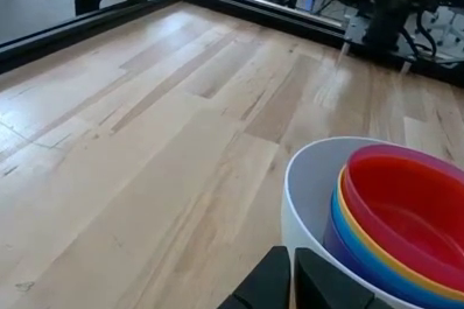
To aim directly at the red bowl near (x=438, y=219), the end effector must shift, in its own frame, down.
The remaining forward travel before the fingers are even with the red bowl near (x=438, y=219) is 6 inches.
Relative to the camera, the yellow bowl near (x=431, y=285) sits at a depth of 7 inches.
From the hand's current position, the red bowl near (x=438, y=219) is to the right.
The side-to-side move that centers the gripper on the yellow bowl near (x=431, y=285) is 3 inches right.
